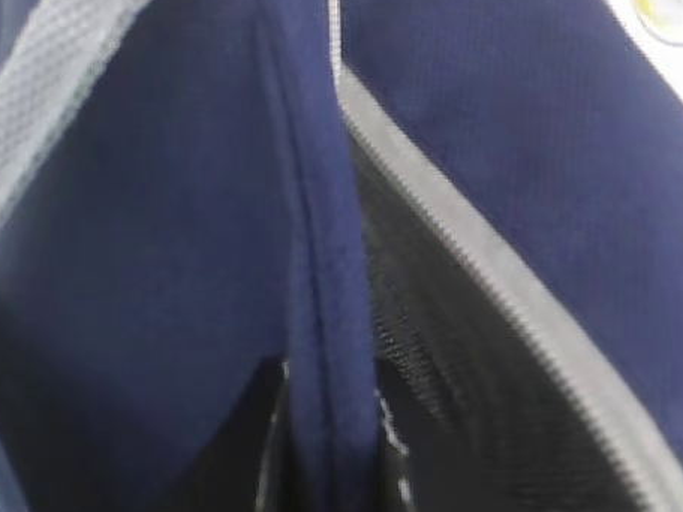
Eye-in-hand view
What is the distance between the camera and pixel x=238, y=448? 0.089 meters
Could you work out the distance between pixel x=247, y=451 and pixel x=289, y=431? 0.008 meters
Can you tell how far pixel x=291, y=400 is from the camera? 0.093 meters
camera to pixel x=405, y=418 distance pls 0.097 meters
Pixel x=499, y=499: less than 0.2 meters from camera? yep
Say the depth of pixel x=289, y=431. 0.095 meters
